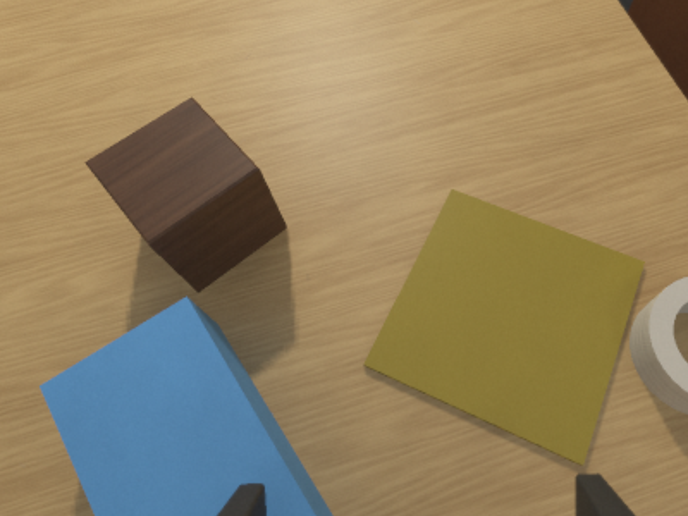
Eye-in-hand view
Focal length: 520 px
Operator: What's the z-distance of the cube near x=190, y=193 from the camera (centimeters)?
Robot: 18.9 cm
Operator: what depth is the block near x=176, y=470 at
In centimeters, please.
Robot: 16.3 cm
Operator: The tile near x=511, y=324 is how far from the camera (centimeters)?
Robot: 19.6 cm
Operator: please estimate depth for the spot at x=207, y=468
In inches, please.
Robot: 6.4 in
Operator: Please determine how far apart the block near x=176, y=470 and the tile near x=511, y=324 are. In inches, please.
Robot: 4.9 in
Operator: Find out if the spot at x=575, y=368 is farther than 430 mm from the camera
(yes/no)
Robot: No
